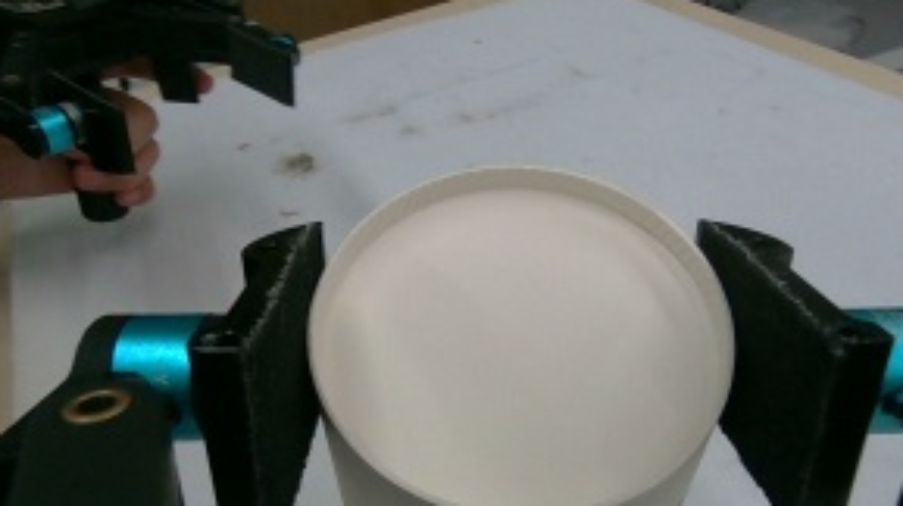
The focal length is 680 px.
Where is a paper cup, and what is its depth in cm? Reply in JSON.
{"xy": [523, 323], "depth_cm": 8.9}
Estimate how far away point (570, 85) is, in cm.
46.5
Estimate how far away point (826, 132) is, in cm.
38.9
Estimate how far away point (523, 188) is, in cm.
10.0
